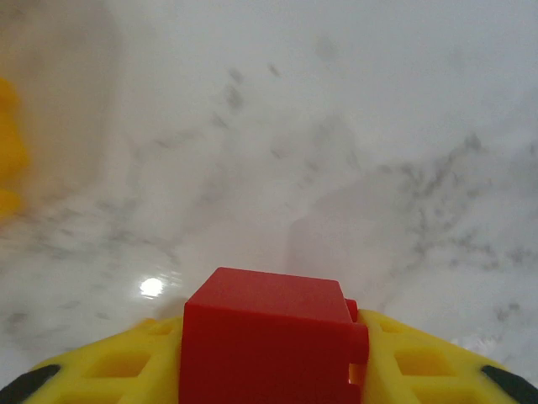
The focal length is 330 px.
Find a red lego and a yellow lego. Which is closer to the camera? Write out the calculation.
Red lego: pixel (271, 338), depth ≈ 7.2 cm
Yellow lego: pixel (13, 156), depth ≈ 14.5 cm
Comparison: 7.2 < 14.5
Closer to the camera: red lego
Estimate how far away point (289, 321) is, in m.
0.072
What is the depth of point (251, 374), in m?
0.073
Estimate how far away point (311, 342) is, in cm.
7.1
